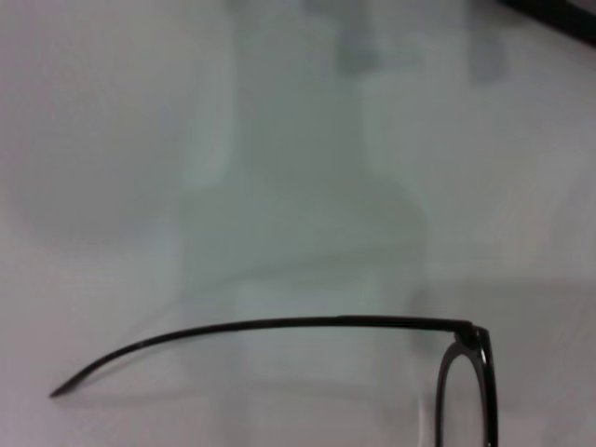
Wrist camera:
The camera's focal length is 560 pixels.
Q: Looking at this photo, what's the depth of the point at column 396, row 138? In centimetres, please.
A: 22.5 cm
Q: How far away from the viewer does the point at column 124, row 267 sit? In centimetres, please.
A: 20.6 cm
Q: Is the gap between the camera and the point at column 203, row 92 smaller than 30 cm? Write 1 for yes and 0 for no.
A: 1
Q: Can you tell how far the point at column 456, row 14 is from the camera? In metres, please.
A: 0.238 m
